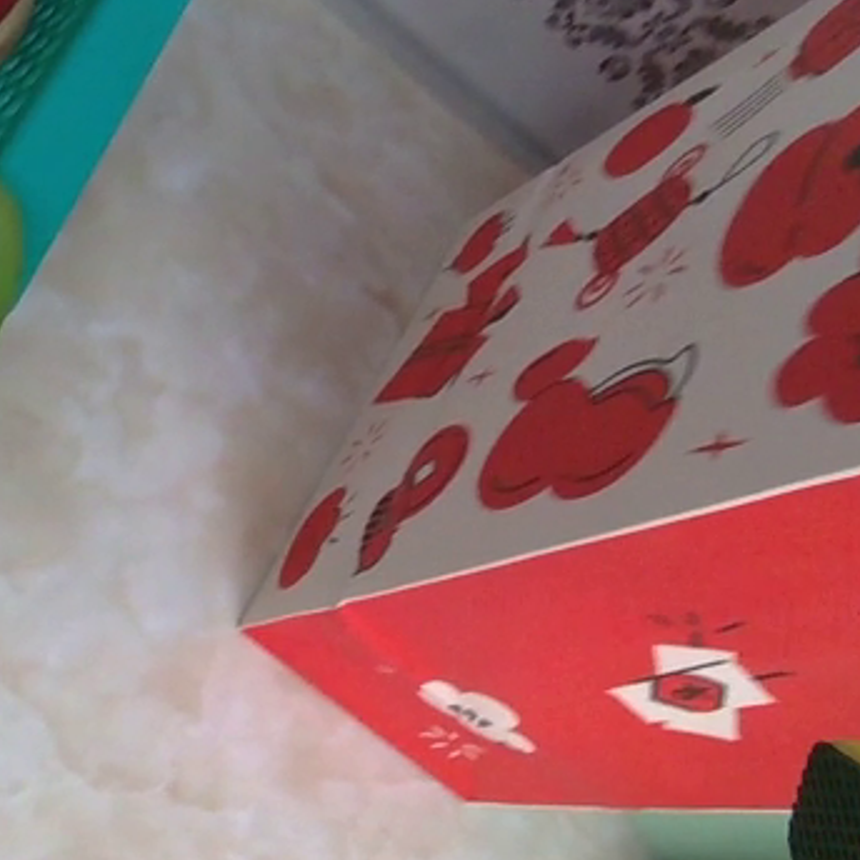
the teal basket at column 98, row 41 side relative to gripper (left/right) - Left.
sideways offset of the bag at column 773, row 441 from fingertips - Right: 8 centimeters.
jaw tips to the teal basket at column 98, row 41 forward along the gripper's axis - 16 centimeters.
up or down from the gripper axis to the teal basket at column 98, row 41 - Up.
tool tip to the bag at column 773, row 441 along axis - 8 centimeters.
